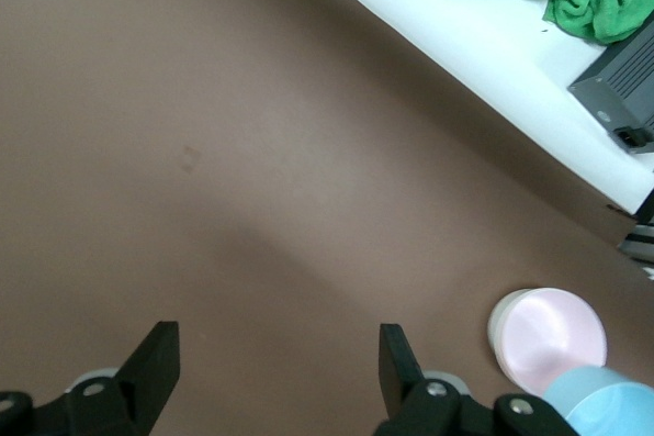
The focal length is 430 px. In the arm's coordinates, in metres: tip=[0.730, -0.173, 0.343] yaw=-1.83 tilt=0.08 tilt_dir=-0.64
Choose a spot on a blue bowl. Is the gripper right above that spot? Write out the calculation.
Blue bowl: pixel (611, 404)
Where the gripper would land: (290, 224)
Gap right in the image ≈ 0.314 m
Gap up in the image ≈ -0.173 m
Image right, in the arm's axes = (cos(yaw), sin(yaw)) = (cos(-1.83), sin(-1.83)) = (-0.256, -0.967)
Image up, in the arm's axes = (-sin(yaw), cos(yaw)) = (0.967, -0.256)
Move = gap right × image right + gap up × image up = 0.314 × (-0.256, -0.967) + (-0.173) × (0.967, -0.256) = (-0.248, -0.259) m
Target = tip + move = (0.730, -0.173) + (-0.248, -0.259) = (0.482, -0.432) m
Distance to move = √((-0.248)² + (-0.259)²) = 0.359 m
Lined up (within 0.02 m)? 0.359 ≥ 0.02, so no
